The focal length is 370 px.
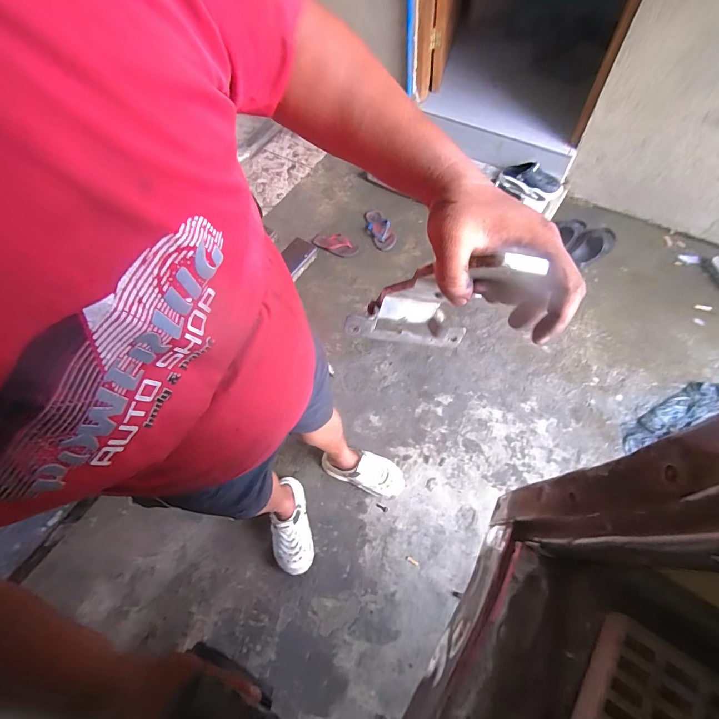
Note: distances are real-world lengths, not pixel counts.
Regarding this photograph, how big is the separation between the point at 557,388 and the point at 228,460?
4.642ft

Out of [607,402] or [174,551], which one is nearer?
[174,551]

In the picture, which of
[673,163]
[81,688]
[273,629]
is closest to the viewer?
[81,688]

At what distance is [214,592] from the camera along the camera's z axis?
1.226 metres

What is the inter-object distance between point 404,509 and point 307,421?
25.70 inches

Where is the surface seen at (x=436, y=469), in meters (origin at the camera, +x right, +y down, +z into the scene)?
(0.282, 0.404, 1.348)

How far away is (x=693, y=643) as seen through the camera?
1.168 ft

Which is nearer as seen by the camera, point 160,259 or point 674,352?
point 160,259

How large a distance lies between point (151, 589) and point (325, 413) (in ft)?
3.165

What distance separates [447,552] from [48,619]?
113.1 centimetres

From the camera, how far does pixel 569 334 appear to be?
5.174 feet

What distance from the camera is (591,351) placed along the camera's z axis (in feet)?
5.067

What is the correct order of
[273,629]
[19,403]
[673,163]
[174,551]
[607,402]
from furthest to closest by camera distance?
[673,163]
[607,402]
[174,551]
[273,629]
[19,403]

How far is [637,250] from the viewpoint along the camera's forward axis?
179.1cm

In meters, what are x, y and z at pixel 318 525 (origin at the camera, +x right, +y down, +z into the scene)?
(-0.143, 0.581, 1.290)

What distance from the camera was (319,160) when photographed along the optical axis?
2.016 m

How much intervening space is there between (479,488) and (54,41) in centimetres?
141.5

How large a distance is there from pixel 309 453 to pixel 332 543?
32.0cm

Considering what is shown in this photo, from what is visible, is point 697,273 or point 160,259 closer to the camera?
point 160,259

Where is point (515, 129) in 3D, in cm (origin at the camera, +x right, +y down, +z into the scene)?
(80.9, -118.8, 190.4)

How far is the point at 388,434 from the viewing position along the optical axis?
4.650 feet

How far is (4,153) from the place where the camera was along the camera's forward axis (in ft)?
0.486

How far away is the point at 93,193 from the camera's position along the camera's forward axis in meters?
0.176
